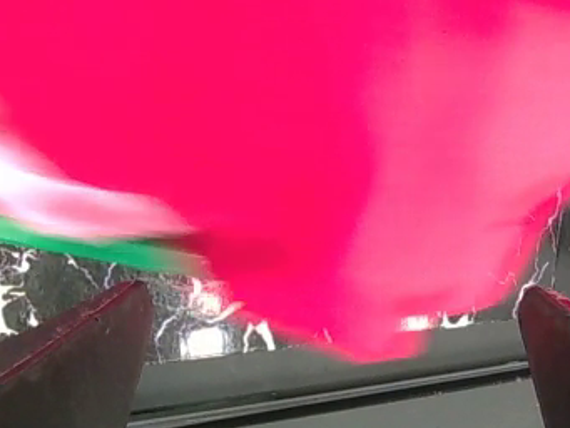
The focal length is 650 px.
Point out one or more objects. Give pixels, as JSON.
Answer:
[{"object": "magenta cloth", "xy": [310, 27]}]

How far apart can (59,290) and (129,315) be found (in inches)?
7.60

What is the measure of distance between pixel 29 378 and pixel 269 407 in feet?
0.95

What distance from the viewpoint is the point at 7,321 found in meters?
0.31

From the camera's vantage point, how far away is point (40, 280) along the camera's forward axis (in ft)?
1.03

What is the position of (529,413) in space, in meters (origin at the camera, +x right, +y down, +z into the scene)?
(0.165, 0.136, 0.427)

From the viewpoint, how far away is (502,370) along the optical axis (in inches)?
16.44

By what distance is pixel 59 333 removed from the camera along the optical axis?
0.11 m

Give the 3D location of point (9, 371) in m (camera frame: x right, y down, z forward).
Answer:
(-0.038, 0.022, 0.094)

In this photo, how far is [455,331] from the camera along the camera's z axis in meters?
0.40

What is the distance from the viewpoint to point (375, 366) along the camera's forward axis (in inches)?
15.23

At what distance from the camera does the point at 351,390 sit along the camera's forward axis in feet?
1.26

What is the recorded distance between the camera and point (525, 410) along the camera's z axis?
42.6 centimetres
